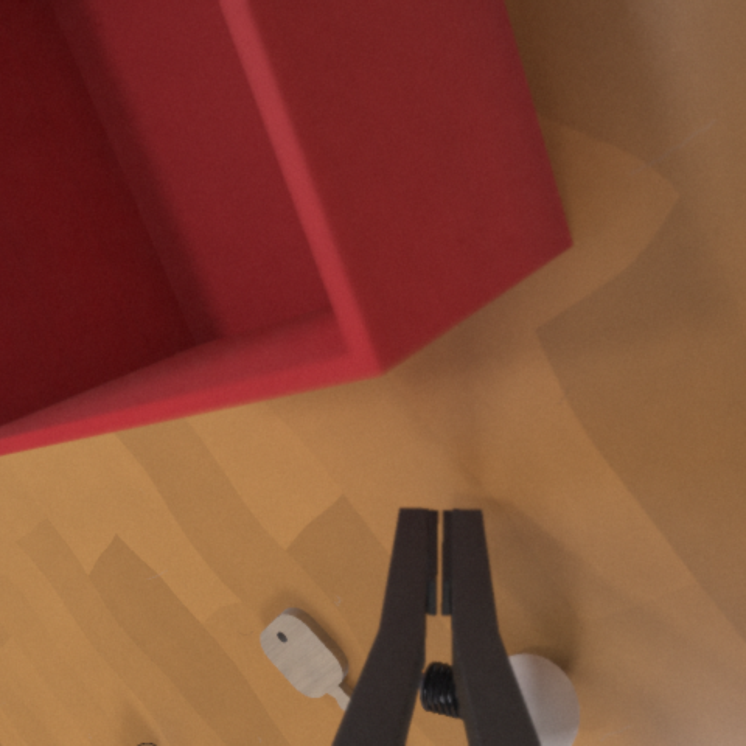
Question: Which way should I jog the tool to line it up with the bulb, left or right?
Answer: Right.

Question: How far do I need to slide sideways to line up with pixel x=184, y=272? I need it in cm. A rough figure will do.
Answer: Left: 7 centimeters.

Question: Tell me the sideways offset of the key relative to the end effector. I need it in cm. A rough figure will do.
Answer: Left: 4 centimeters.

